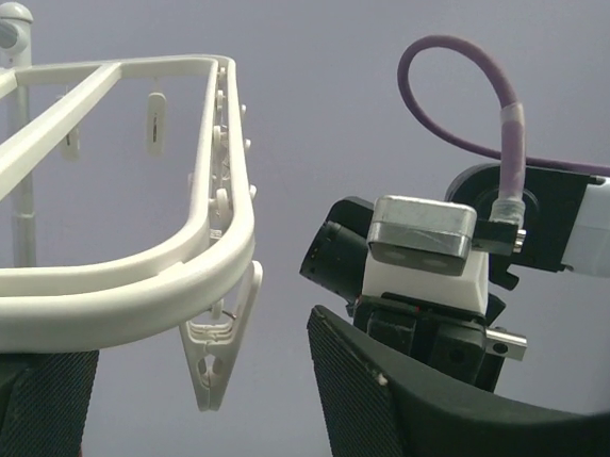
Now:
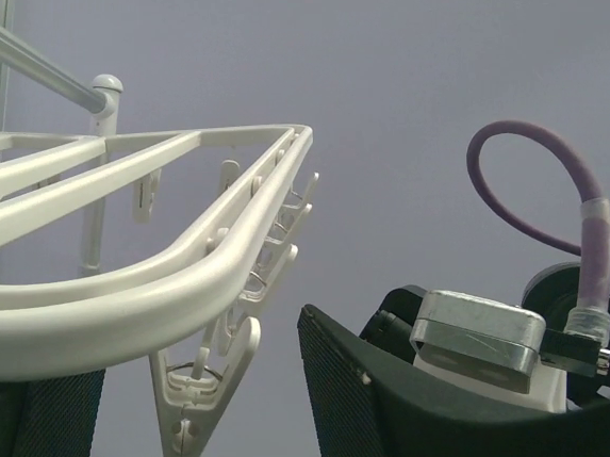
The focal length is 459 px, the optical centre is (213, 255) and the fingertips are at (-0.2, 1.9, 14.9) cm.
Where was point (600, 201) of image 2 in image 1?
[516, 106]
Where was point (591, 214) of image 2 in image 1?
[509, 118]
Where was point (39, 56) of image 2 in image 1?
out of view
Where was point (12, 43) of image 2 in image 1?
out of view
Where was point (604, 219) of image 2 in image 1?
[519, 122]
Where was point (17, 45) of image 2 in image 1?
out of view
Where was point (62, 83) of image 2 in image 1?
out of view
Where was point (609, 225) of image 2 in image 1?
[523, 126]
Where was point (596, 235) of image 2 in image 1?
[513, 136]
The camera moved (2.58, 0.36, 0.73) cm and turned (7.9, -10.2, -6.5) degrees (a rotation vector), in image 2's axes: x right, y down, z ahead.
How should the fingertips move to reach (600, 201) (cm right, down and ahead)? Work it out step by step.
In image 1: (516, 106)
Lens distortion: small
With the camera's turn undone = (516, 106) rotated by (-7.9, 10.2, 6.5) degrees = (651, 200)
Parallax in x = 651 − 600 = 51 px
Pixels from centre = 651 − 213 = 438 px
Depth = (focal length × move right − pixels from centre × move ahead) / parallax = (459 × 2.58 − 438 × 0.73) / 51 = (1184.22 − 319.74) / 51 = 864.48 / 51 = 17.0 cm
Right of the camera ≈ 14.6 cm
Down from the camera ≈ -2.0 cm
From the fingertips = (right, down, depth) − fingertips = (14.6, -2.0, 17.0) − (-0.2, 1.9, 14.9) = (14.8, -3.9, 2.1) cm
Is that point where the fingertips would close? no
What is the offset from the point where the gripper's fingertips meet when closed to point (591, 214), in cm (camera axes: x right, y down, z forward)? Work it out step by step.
In image 1: (509, 118)
Lens distortion: small
With the camera's turn undone = (509, 118) rotated by (-7.9, 10.2, 6.5) degrees = (642, 213)
Parallax in x = 642 − 591 = 51 px
Pixels from centre = 642 − 213 = 429 px
Depth = (focal length × move right − pixels from centre × move ahead) / parallax = (459 × 2.58 − 429 × 0.73) / 51 = (1184.22 − 313.17) / 51 = 871.05 / 51 = 17.1 cm
Right of the camera ≈ 14.3 cm
Down from the camera ≈ -1.5 cm
From the fingertips = (right, down, depth) − fingertips = (14.3, -1.5, 17.1) − (-0.2, 1.9, 14.9) = (14.5, -3.4, 2.2) cm
Is that point where the fingertips would close? no
